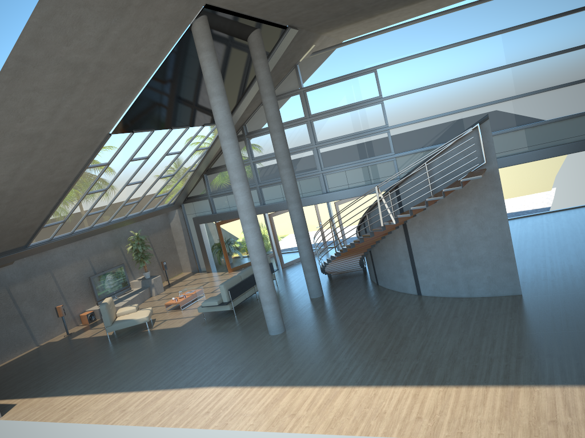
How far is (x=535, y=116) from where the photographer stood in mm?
14399

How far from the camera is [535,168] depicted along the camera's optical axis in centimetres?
2723

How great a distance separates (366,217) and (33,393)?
863 cm

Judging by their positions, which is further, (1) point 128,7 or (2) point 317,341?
(2) point 317,341

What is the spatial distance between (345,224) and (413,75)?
5.04 meters

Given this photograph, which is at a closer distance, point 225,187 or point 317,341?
point 317,341

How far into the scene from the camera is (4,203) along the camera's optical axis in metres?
11.4

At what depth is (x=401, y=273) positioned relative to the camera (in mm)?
11820

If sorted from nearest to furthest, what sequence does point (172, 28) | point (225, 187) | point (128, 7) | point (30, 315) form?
1. point (128, 7)
2. point (172, 28)
3. point (30, 315)
4. point (225, 187)

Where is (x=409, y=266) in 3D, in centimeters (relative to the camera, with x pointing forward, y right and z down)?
(1150, 267, 108)

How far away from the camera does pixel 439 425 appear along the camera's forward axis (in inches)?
254

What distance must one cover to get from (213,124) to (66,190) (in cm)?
482

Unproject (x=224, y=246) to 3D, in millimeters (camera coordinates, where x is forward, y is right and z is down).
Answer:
(18989, -2559, 1017)

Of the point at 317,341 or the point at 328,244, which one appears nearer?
the point at 317,341

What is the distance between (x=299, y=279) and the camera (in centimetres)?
1562

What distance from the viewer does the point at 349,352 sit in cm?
934

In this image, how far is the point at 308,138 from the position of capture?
16689 mm

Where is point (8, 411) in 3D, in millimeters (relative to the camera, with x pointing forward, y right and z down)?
(10482, -5881, 3989)

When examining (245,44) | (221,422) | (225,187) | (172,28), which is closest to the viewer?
(221,422)

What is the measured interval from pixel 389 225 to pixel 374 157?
19.9 ft

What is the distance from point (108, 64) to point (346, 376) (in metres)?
7.24

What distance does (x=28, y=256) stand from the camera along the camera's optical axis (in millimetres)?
15379

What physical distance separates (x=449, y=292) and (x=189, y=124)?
8.44 metres
